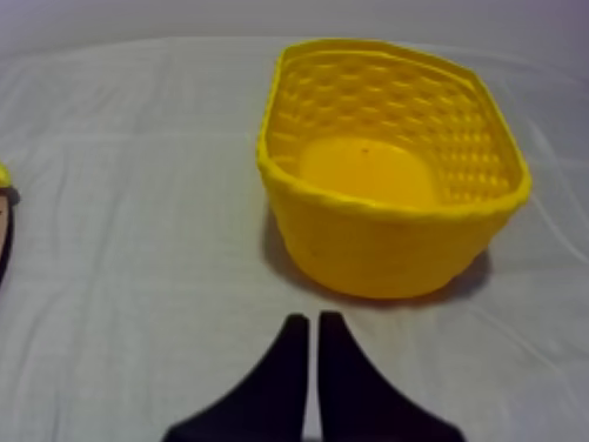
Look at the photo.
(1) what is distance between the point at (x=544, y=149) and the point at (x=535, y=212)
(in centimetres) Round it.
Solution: 13
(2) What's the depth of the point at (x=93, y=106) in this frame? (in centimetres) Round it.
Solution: 46
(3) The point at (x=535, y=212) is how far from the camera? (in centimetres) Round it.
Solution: 39
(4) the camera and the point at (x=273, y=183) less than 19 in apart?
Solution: yes
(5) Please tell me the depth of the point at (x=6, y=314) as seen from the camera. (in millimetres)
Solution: 278
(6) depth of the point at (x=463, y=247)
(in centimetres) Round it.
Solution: 26
